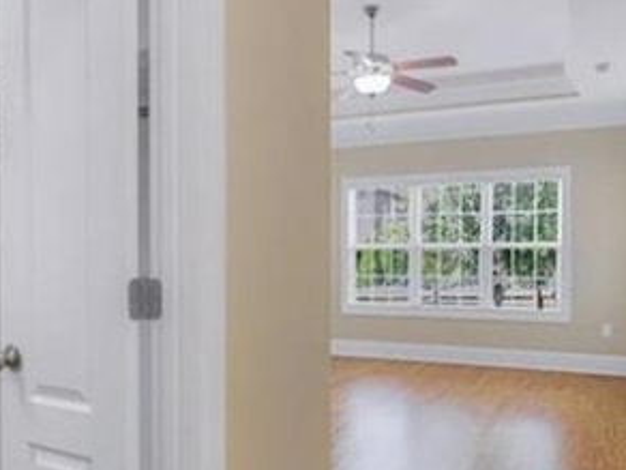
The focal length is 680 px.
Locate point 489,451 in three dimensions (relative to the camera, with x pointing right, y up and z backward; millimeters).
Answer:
(1057, -1305, -4061)

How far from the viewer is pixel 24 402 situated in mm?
1582

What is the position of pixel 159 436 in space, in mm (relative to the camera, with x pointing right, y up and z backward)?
(-332, -436, -1434)

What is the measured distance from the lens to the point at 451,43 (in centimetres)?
526

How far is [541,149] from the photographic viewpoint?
715 cm

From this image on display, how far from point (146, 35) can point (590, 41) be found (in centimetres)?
396

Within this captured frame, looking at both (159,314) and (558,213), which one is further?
(558,213)

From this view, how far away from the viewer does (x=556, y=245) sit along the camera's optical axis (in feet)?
23.3

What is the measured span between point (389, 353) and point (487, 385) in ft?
5.61

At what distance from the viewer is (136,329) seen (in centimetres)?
142

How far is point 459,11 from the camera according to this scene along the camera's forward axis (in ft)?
15.1

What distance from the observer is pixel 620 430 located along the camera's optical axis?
180 inches

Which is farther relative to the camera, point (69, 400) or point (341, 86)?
point (341, 86)

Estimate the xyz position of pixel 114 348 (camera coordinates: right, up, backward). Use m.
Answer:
(-0.42, -0.24, -1.41)

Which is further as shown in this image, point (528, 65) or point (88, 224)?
point (528, 65)

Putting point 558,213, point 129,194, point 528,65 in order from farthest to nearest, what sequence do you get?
point 558,213 > point 528,65 > point 129,194

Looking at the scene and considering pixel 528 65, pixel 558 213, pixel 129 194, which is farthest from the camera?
pixel 558 213

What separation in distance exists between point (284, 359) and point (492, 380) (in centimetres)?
498

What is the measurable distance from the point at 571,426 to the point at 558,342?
7.85ft

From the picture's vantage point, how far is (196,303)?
1424 mm

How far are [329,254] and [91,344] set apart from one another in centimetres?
87

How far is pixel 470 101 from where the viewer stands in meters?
6.72

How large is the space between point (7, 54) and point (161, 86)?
0.50 meters
